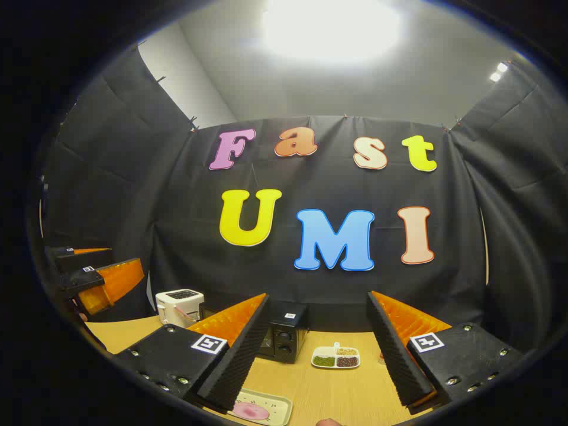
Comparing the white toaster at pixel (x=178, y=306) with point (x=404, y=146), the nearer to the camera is the white toaster at pixel (x=178, y=306).
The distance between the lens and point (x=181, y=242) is 0.958 meters.
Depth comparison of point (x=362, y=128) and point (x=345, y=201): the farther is point (x=362, y=128).
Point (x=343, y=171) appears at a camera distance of 0.889 meters.
